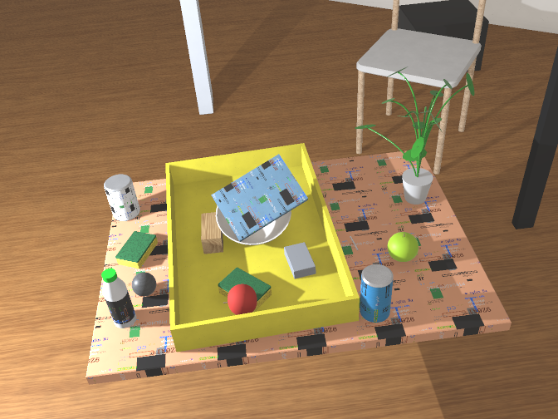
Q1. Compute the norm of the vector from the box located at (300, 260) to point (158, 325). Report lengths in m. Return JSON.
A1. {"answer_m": 0.36}

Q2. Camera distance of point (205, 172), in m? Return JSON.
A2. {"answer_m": 1.69}

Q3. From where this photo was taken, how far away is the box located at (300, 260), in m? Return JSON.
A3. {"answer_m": 1.40}

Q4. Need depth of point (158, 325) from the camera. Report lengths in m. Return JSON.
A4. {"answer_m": 1.31}

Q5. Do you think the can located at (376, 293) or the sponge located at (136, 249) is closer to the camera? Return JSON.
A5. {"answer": "can"}

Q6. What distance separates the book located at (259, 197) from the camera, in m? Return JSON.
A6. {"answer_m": 1.46}

